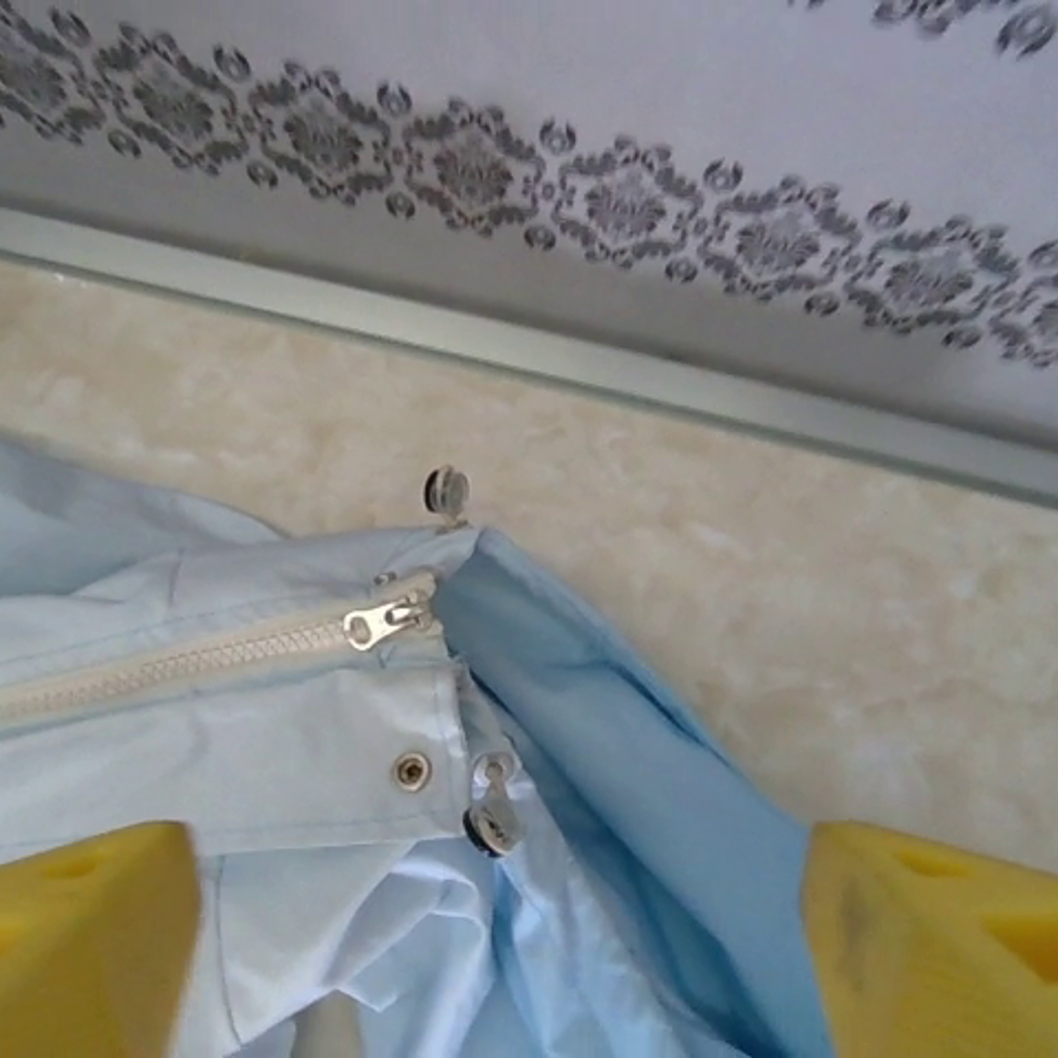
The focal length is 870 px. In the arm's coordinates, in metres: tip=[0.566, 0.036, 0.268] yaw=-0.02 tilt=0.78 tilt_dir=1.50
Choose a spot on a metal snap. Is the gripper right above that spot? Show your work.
Metal snap: at (411, 770)
Spot straight below the gripper: (471, 847)
Offset right in the picture ≈ -0.016 m
Offset up in the picture ≈ 0.021 m
Picture right, in the arm's axes = (cos(yaw), sin(yaw)) = (cos(-0.02), sin(-0.02)) = (1.000, -0.020)
Picture up, in the arm's axes = (-sin(yaw), cos(yaw)) = (0.020, 1.000)
Move = offset right · picture right + offset up · picture up = -0.016 · (1.000, -0.020) + 0.021 · (0.020, 1.000) = (-0.016, 0.021) m
New position = tip + move = (0.566, 0.036) + (-0.016, 0.021) = (0.550, 0.057) m
Distance to move = √((-0.016)² + 0.021²) = 0.026 m
Lined up (within 0.02 m)? 0.026 ≥ 0.02, so no
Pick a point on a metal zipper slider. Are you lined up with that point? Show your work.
Metal zipper slider: at (371, 627)
Spot straight below the gripper: (471, 847)
Offset right in the picture ≈ -0.029 m
Offset up in the picture ≈ 0.060 m
Picture right, in the arm's axes = (cos(yaw), sin(yaw)) = (cos(-0.02), sin(-0.02)) = (1.000, -0.020)
Picture up, in the arm's axes = (-sin(yaw), cos(yaw)) = (0.020, 1.000)
Move = offset right · picture right + offset up · picture up = -0.029 · (1.000, -0.020) + 0.060 · (0.020, 1.000) = (-0.028, 0.061) m
New position = tip + move = (0.566, 0.036) + (-0.028, 0.061) = (0.538, 0.097) m
Distance to move = √((-0.028)² + 0.061²) = 0.067 m
Lined up (within 0.02 m)? 0.067 ≥ 0.02, so no
